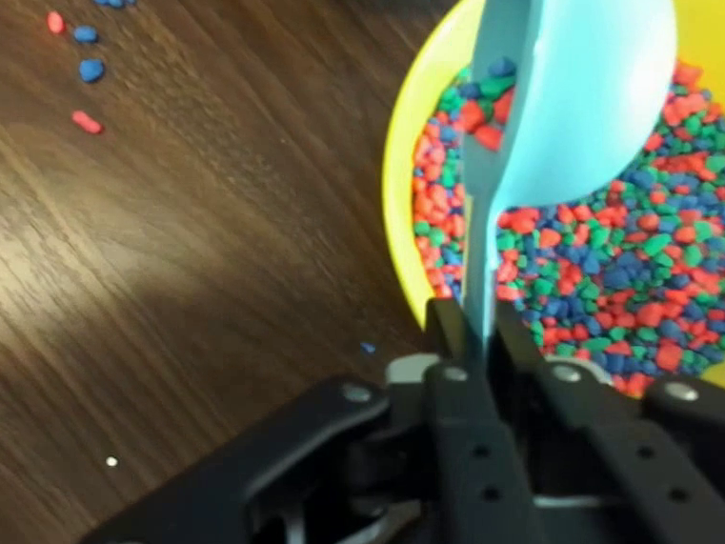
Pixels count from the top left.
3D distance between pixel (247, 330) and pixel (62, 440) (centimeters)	8.1
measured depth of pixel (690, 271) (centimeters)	26.5
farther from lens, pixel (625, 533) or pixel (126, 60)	pixel (126, 60)
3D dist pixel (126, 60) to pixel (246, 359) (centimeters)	12.8
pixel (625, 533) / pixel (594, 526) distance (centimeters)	0.4
